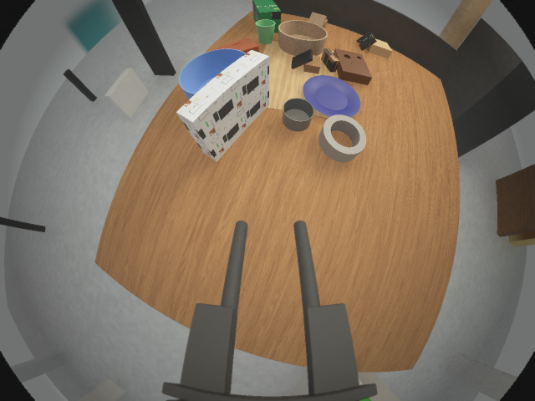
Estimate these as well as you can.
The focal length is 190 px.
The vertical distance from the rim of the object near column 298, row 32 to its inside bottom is 6.9cm.
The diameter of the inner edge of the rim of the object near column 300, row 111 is 7.3cm.
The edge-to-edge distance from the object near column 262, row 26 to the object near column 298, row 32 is 1.3cm.
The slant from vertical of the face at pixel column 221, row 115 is 0 deg.
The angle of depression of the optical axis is 78 deg.
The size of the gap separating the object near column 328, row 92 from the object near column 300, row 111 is 1.9cm.
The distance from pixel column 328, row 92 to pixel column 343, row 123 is 14.3cm.
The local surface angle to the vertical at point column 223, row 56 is 2 deg.
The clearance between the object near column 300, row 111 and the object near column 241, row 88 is 4.9cm.
